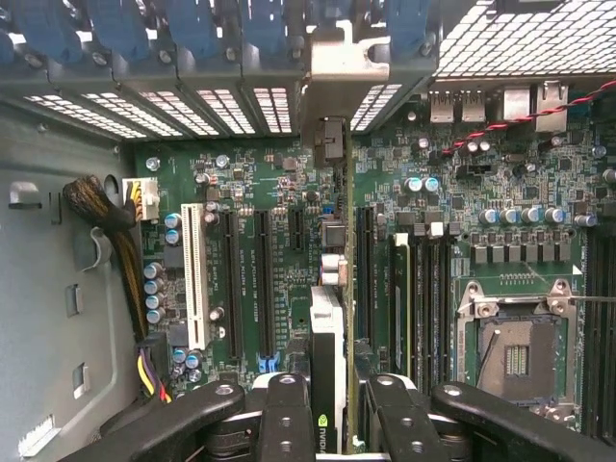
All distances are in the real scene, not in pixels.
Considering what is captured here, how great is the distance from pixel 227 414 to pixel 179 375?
6.18 inches

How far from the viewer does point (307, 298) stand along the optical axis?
23.3 cm

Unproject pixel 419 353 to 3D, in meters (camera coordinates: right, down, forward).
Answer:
(0.070, 0.073, 0.235)

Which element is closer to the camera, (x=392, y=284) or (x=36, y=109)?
(x=36, y=109)

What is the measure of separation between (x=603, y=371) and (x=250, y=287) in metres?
0.23

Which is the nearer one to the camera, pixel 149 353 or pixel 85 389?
pixel 85 389

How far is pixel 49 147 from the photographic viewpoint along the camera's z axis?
0.521ft

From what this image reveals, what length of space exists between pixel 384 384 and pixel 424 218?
0.455 ft

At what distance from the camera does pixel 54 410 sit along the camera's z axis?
0.16 m

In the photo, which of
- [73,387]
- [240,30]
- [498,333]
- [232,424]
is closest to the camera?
[232,424]

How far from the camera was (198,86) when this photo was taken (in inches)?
4.98

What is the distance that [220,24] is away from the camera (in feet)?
0.37

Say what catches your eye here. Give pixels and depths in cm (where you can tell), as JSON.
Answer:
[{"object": "processor socket", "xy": [514, 356], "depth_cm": 23.7}, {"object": "gpu", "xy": [329, 318]}]

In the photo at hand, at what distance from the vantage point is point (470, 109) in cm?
21.1

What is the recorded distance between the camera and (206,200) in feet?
0.75

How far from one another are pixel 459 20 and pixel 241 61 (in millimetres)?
72

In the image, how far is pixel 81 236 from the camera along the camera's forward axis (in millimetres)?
181

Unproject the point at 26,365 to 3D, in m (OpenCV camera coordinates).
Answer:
(-0.107, 0.050, 0.143)
